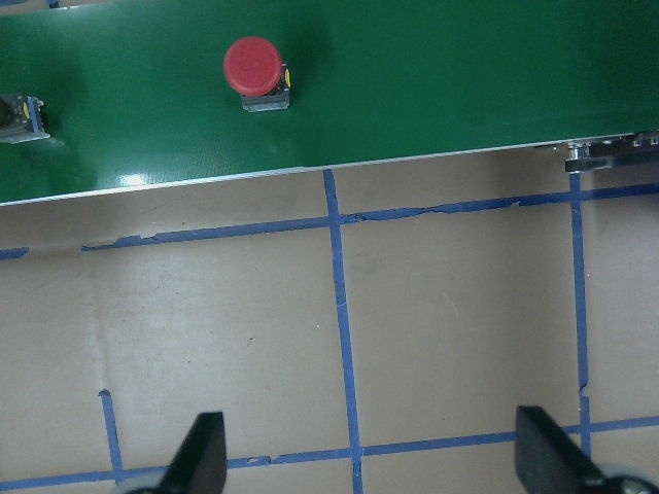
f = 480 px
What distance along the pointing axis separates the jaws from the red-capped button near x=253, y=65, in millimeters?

approx. 180 mm

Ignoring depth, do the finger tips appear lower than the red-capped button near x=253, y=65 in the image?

yes

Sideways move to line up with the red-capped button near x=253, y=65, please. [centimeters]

left: 6.5 cm

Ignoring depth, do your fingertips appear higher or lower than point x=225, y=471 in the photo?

higher

